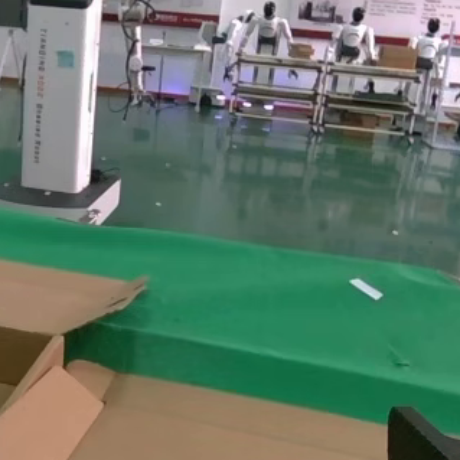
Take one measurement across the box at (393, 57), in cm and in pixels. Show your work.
True size ≈ 34.9 cm
Endpoints: (380, 56), (416, 59)
Size in pixels = √((416 - 380)² + (59 - 56)²) = 36 px
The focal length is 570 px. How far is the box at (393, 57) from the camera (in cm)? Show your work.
Depth = focal length · true size / size in pixels = 570 · 34.9 / 36 = 552.6 cm
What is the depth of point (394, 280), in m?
0.70
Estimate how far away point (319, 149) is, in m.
5.23
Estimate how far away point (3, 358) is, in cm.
45.3
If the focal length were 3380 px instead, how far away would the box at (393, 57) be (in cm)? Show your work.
Depth = focal length · true size / size in pixels = 3380 · 34.9 / 36 = 3276.7 cm
